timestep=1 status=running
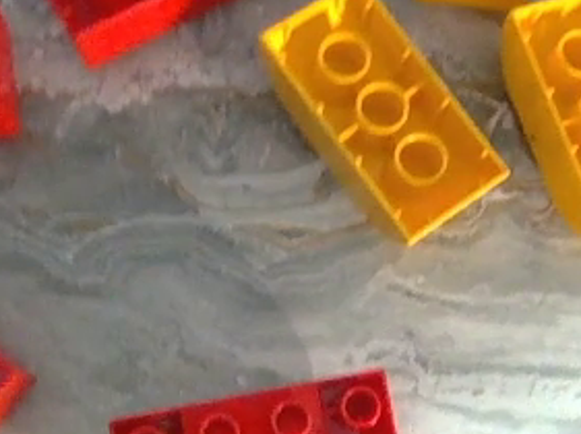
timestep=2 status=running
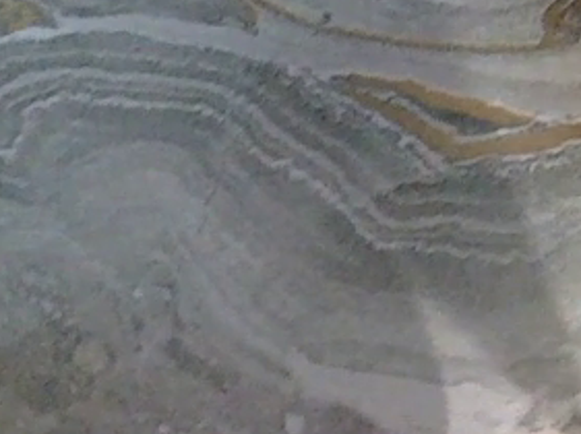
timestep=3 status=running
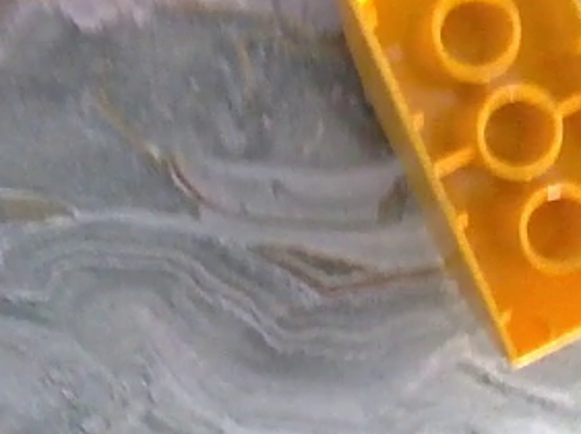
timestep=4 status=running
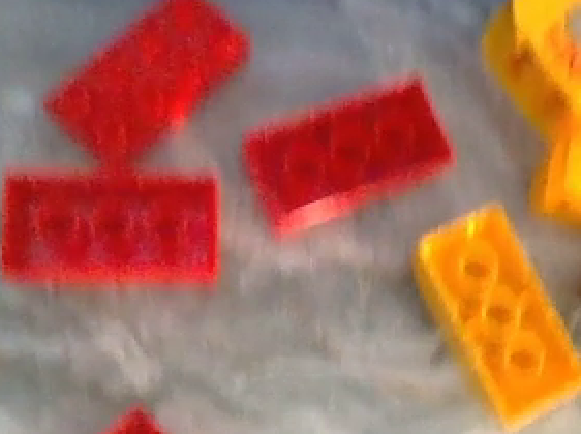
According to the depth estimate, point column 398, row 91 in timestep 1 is 202 mm from the camera.
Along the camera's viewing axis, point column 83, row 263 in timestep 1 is 209 mm out.
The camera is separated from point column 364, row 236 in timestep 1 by 215 mm.
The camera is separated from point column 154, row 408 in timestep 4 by 259 mm.
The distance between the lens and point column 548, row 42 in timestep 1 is 214 mm.
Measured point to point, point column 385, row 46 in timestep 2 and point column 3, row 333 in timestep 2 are 53 mm apart.
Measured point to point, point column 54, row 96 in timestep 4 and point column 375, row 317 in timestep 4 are 126 mm apart.
